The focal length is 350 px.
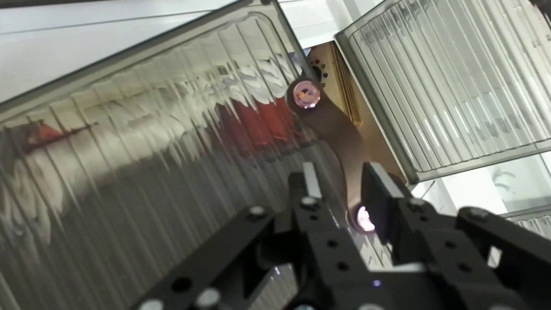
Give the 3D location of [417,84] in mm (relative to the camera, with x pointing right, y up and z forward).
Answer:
(157, 78, 385)

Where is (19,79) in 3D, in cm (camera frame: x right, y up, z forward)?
(-15.7, 4.6, 21.4)

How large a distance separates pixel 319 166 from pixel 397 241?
0.242 feet

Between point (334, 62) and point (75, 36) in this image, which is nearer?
point (75, 36)

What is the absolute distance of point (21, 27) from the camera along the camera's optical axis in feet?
0.724

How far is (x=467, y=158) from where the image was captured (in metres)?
0.380

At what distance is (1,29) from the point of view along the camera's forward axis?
0.213 m

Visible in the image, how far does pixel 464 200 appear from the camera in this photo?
43.7 centimetres

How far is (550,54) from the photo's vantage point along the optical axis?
0.296 metres

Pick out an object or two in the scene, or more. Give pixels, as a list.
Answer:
- curved brown handle [339, 129]

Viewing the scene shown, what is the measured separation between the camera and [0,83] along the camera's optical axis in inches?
8.15

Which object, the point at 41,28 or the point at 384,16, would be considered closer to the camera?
the point at 41,28

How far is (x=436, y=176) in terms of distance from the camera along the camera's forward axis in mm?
410

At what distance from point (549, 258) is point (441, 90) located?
0.303 metres

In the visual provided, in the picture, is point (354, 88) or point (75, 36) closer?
point (75, 36)

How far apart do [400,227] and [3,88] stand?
0.233 m

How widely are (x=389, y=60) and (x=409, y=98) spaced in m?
0.049

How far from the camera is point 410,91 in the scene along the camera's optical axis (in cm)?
39.3
